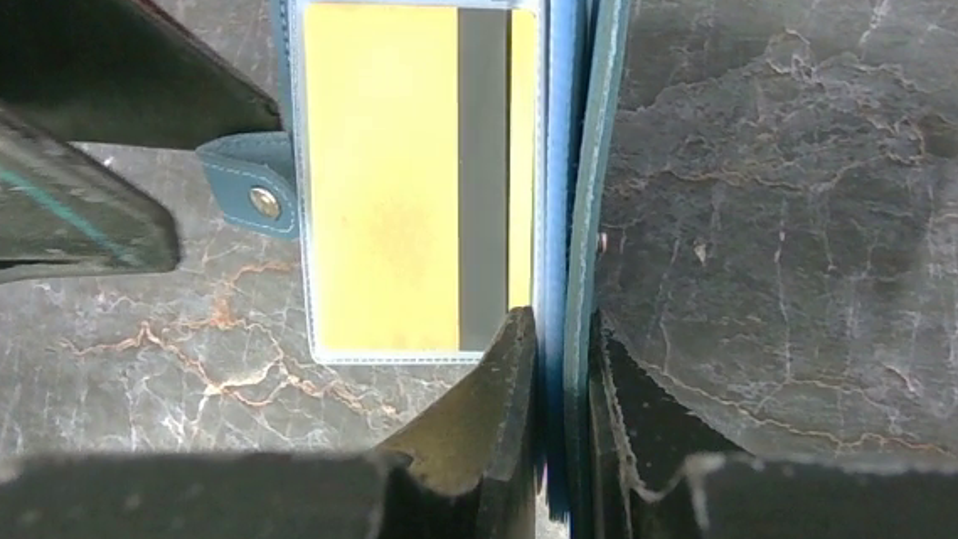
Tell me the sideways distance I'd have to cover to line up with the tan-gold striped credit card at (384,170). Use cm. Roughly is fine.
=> To line the gripper up with the tan-gold striped credit card at (384,170), it needs to move 4cm left.
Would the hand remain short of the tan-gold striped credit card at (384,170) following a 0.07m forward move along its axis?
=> No
